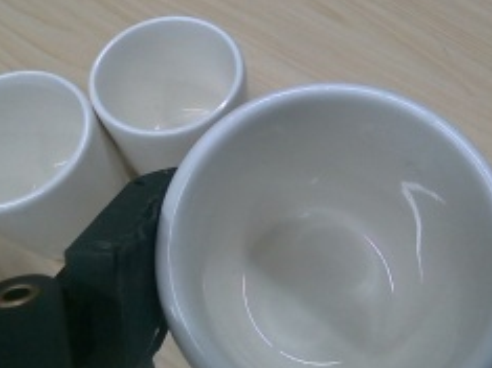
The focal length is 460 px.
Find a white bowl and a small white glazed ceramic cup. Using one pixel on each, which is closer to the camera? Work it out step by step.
White bowl: at (340, 272), depth ≈ 10.2 cm
Small white glazed ceramic cup: at (168, 78), depth ≈ 21.5 cm
Comparison: 10.2 < 21.5
Closer: white bowl
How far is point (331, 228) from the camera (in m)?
0.11
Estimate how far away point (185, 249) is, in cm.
8.3
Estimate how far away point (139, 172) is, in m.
0.20
